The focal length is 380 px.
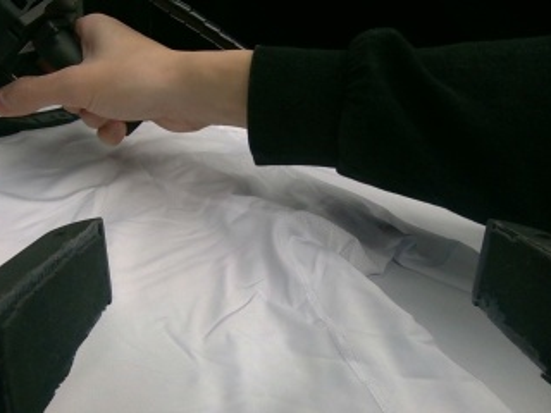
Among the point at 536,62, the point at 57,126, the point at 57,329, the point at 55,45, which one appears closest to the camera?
the point at 57,329

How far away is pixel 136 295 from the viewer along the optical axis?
0.195m

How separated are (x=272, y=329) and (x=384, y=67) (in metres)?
0.153

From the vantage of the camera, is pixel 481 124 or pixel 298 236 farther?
pixel 298 236

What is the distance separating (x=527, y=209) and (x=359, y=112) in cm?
10.3

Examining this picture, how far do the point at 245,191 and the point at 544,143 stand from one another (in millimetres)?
192

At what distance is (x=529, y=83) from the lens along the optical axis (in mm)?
196

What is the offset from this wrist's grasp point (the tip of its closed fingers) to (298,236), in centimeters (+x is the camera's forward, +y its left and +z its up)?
(12.1, -1.0, -1.1)

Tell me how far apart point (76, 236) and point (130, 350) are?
4.65 inches

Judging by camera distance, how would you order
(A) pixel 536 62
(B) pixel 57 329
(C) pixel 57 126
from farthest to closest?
(C) pixel 57 126
(A) pixel 536 62
(B) pixel 57 329

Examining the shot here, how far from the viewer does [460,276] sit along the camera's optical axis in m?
0.275

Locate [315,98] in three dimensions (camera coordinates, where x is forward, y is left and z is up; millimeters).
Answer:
(216, -23, 62)

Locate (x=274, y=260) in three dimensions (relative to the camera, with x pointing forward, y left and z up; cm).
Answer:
(22.5, 0.1, -3.3)

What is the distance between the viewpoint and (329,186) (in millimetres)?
329

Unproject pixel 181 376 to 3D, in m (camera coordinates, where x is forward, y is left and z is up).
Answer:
(0.165, 0.042, -0.076)

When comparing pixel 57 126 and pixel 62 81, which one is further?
pixel 57 126

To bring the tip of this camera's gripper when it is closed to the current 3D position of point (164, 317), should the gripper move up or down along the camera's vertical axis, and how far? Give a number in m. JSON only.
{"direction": "down", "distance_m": 0.049}

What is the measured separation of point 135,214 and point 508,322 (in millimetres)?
221

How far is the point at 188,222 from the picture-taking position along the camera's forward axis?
0.253 m

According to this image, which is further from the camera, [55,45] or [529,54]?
[55,45]

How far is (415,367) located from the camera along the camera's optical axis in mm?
188

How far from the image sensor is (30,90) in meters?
0.223

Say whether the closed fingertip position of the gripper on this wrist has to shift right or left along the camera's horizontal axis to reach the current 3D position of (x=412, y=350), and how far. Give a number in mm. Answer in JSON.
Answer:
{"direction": "right", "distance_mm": 65}

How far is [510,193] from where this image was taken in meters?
0.204

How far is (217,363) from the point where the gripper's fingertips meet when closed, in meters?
0.095

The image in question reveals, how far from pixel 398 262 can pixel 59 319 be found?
24.6 cm

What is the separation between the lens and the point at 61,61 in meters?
0.231
